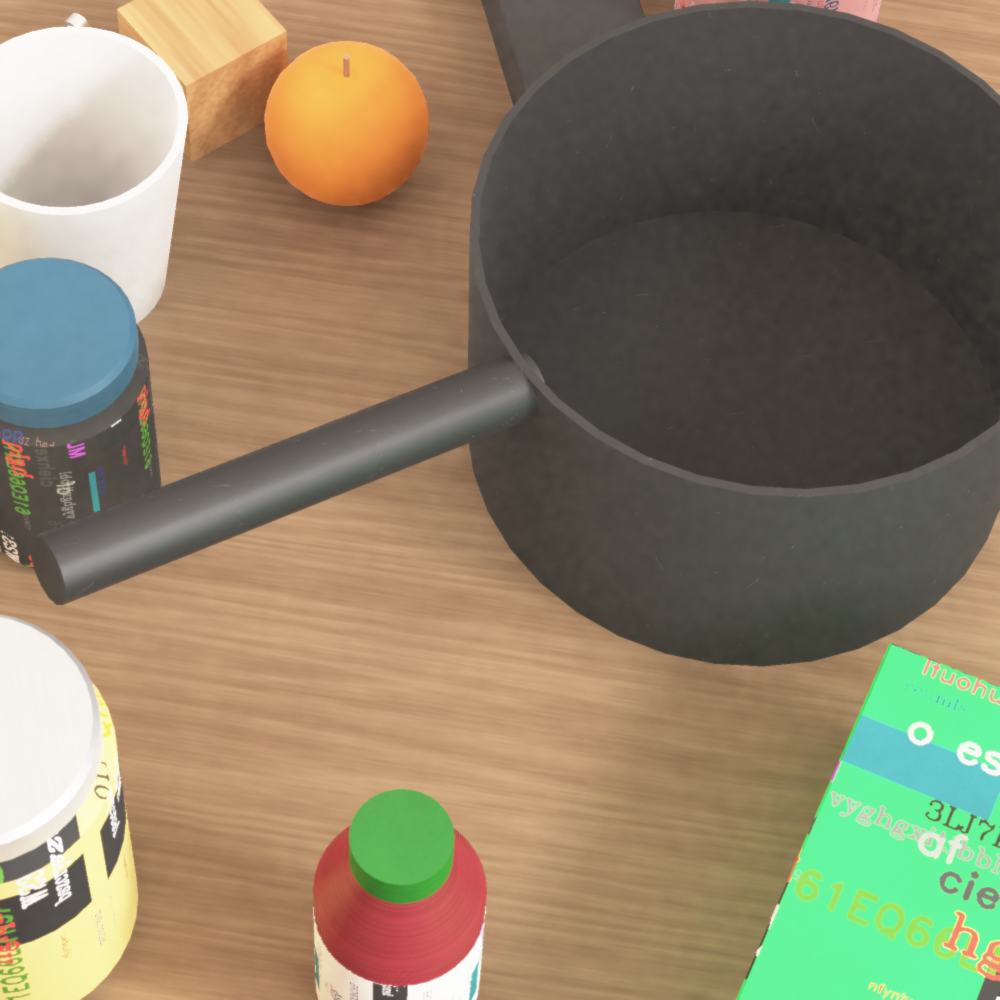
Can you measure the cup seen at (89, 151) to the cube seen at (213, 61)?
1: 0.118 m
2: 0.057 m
2
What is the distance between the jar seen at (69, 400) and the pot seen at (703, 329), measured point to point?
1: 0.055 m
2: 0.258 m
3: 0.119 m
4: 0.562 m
2
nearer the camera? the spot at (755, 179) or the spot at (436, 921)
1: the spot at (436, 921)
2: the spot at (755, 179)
1
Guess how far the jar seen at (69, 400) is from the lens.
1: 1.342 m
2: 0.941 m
2
